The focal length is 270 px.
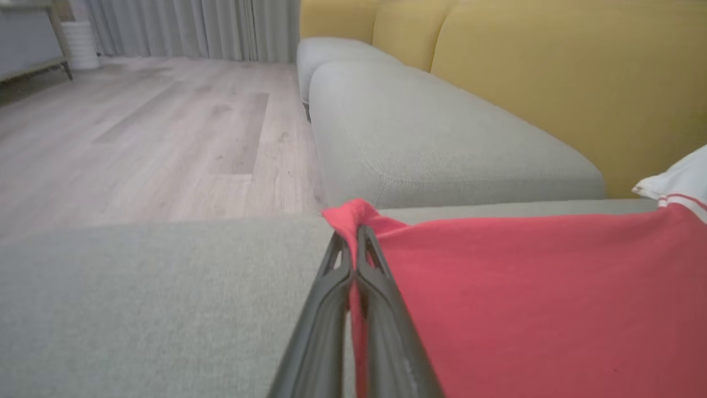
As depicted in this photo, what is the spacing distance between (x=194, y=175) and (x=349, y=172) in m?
0.767

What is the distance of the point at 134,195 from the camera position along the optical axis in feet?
2.914

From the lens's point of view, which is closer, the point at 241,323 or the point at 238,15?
the point at 241,323

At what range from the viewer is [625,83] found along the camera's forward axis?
0.583 m

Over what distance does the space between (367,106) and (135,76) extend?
2.344m

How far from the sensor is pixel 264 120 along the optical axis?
5.064 ft

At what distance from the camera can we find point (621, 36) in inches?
23.29

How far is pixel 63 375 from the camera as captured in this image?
147mm

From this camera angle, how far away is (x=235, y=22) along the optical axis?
2803 mm

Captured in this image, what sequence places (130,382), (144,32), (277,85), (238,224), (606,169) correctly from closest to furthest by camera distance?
(130,382) < (238,224) < (606,169) < (277,85) < (144,32)

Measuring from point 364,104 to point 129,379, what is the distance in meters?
0.710

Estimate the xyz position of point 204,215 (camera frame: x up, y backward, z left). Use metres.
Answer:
(-0.051, -0.835, 0.458)

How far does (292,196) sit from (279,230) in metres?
0.711

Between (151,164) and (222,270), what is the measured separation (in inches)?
42.92

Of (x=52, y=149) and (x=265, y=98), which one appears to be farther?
(x=265, y=98)

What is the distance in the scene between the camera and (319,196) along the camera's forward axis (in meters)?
0.975

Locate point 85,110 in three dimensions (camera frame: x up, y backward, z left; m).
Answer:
(0.486, -1.453, 1.470)

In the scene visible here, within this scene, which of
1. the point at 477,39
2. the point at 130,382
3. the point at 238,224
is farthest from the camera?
the point at 477,39

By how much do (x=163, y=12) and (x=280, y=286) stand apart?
11.730 ft

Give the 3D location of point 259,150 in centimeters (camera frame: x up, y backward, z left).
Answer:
(21.6, -124.3, 42.1)

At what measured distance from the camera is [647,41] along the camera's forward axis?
543 mm

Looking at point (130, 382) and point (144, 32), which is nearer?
point (130, 382)

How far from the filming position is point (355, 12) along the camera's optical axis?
226.6 cm
